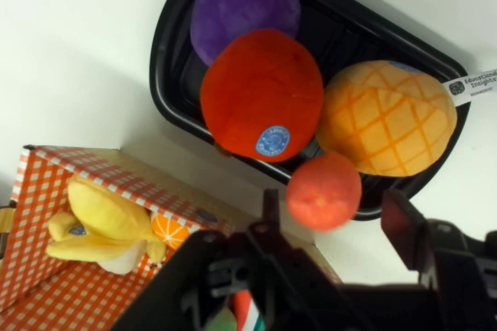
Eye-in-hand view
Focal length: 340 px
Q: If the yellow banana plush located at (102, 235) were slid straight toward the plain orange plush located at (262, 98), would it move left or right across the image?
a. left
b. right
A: b
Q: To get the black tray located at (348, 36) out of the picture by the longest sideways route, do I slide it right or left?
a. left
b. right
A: a
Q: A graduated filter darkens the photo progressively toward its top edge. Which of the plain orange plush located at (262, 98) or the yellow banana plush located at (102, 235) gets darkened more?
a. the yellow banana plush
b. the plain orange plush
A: b
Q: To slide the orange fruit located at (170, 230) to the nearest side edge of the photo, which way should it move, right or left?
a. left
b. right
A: a
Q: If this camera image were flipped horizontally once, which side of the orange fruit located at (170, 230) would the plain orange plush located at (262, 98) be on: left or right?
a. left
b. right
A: a
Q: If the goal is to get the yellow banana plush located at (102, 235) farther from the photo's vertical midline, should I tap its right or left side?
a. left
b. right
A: b
